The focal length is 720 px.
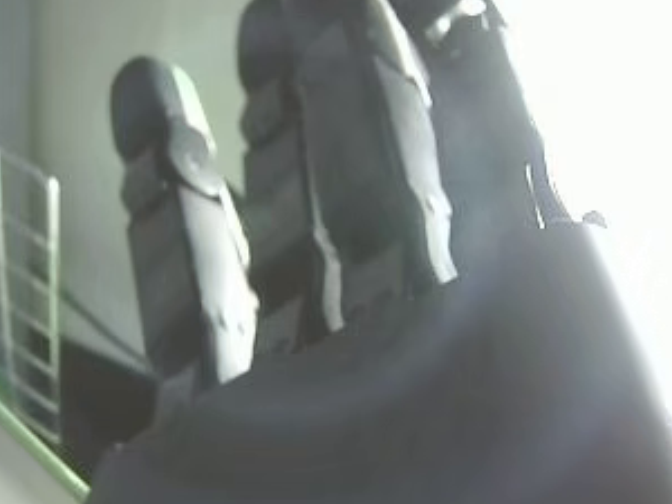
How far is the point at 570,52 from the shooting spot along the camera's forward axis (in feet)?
1.195

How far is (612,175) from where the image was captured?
0.396 m

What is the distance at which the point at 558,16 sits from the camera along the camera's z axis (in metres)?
0.356

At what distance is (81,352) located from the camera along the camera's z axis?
57.8 cm

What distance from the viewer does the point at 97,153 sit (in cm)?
45.9

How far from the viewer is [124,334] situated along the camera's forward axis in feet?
1.818

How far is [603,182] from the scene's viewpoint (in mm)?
399
